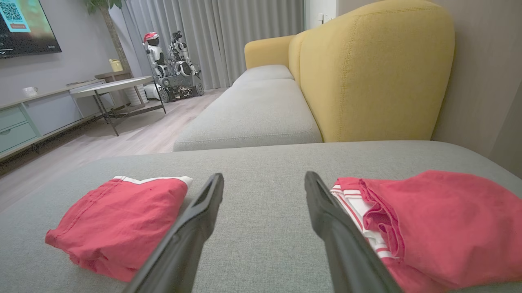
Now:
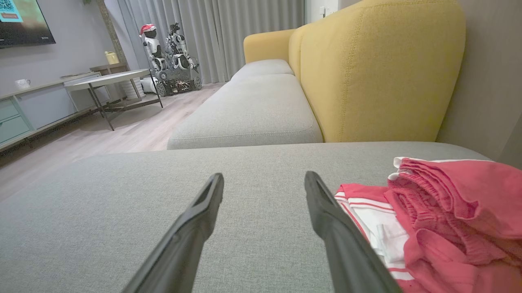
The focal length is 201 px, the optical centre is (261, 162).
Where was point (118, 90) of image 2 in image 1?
[122, 97]
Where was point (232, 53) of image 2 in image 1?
[233, 59]
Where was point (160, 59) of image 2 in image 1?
[162, 66]
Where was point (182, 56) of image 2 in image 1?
[184, 63]
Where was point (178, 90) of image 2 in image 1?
[181, 96]
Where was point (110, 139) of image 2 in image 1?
[115, 144]
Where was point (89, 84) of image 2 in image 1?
[95, 91]
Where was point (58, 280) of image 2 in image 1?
[79, 266]
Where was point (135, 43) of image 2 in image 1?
[138, 51]
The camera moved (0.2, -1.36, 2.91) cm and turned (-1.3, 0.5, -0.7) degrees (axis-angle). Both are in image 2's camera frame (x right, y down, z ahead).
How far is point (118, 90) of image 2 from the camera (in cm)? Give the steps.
In image 1: (122, 97)
Lens distortion: small
Corrected for the turn = (122, 97) rotated by (1.3, -0.5, 0.7) degrees = (119, 90)
Shift in x = 119 - 118 = 1 px, too small to triangulate
Depth by eye: about 307.1 cm
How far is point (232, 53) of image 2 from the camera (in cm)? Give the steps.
In image 1: (233, 59)
Lens distortion: small
Corrected for the turn = (233, 59) rotated by (1.3, -0.5, 0.7) degrees = (232, 53)
Shift in x = 232 - 232 = 0 px, too small to triangulate
Depth by eye: about 347.3 cm
